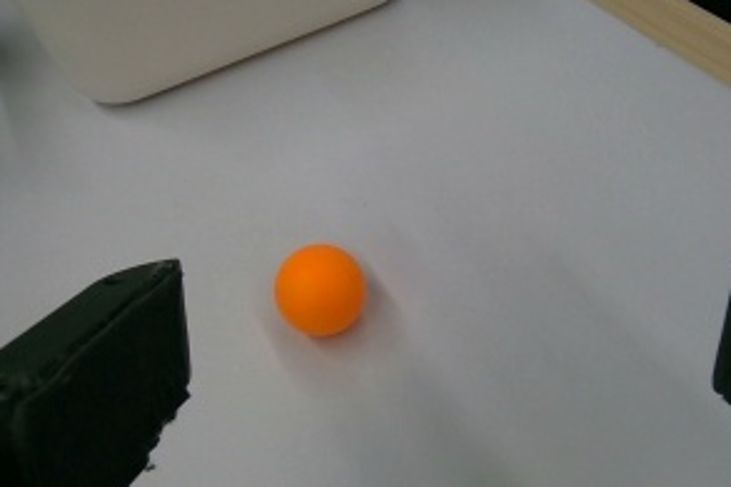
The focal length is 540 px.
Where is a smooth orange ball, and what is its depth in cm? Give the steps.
Location: (320, 283)
Edge pixels: (275, 290), (365, 290)
Size in pixels = 365 - 275 = 90 px
Real size: about 3.8 cm
Depth = focal length * real size / size in pixels = 540 * 3.8 / 90 = 22.8 cm
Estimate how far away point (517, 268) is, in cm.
26.2
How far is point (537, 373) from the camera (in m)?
0.231
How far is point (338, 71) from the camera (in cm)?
35.7
